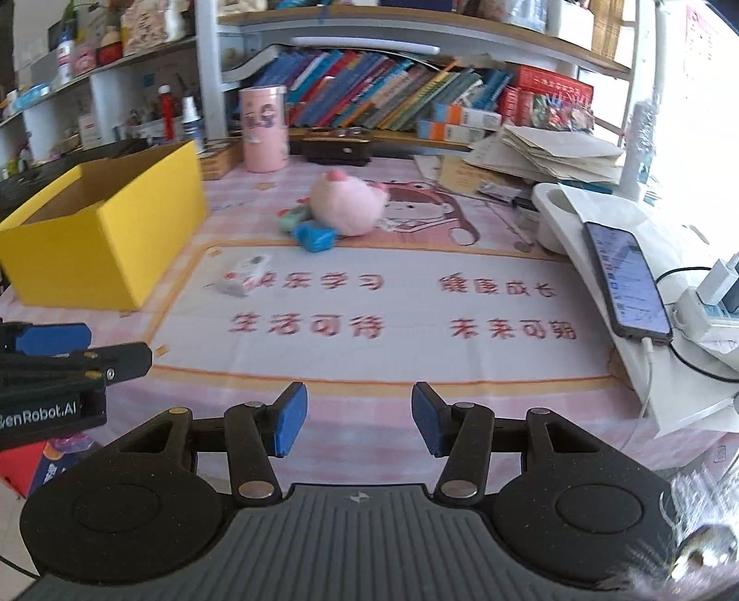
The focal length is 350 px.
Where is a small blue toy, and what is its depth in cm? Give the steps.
Location: (314, 236)
Opposite edges: (295, 227), (333, 246)
Size in the image = sqrt((333 - 295)^2 + (246 - 227)^2) = 42 px
Real size ≈ 4.8 cm
Distance = focal length * real size / size in the image = 350 * 4.8 / 42 = 40.0 cm
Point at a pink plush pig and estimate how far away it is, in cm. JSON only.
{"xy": [345, 203], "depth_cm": 36.1}
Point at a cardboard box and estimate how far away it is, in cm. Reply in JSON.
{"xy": [98, 236], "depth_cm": 24.2}
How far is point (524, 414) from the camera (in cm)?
23.1
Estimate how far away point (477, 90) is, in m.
0.618
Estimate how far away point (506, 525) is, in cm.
4.5
